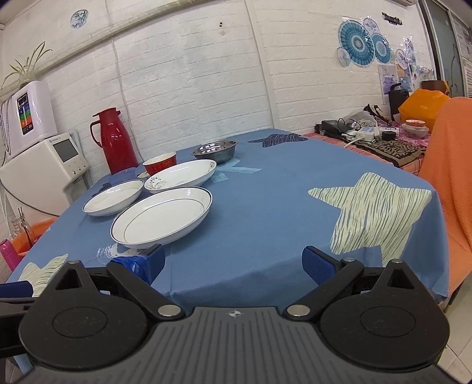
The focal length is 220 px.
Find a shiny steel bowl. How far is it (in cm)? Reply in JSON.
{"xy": [225, 154], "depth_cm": 59.5}
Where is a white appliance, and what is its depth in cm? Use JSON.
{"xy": [55, 163], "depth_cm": 66.8}
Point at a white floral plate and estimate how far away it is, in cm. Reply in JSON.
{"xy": [182, 175], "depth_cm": 56.2}
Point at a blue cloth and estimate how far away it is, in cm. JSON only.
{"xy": [241, 258], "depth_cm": 24.8}
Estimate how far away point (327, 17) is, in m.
0.889
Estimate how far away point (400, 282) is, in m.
0.065
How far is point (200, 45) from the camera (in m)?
0.853
